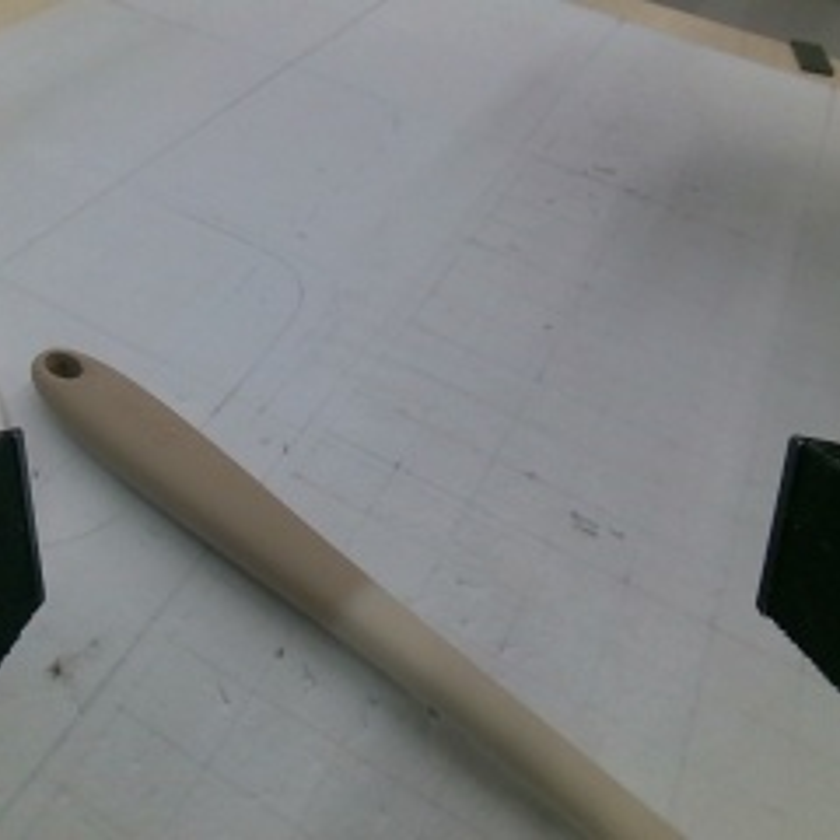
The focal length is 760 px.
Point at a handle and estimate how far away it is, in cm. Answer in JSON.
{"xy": [138, 439], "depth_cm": 20.6}
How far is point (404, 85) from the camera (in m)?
0.385
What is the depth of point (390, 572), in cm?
20.4
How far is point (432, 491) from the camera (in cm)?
22.3
